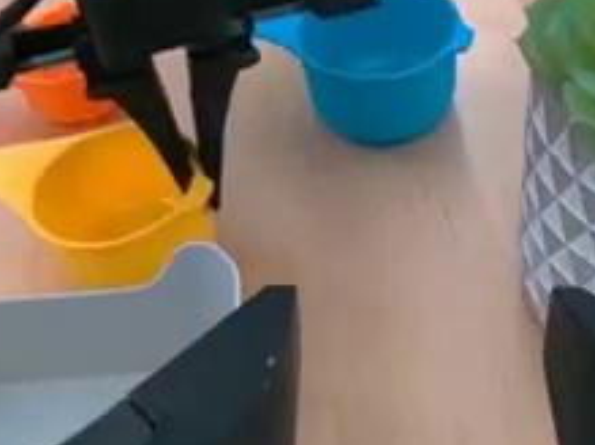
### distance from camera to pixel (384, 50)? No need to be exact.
about 48 cm

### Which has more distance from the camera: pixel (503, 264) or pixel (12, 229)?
pixel (12, 229)

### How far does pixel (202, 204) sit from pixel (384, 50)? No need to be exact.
about 15 cm

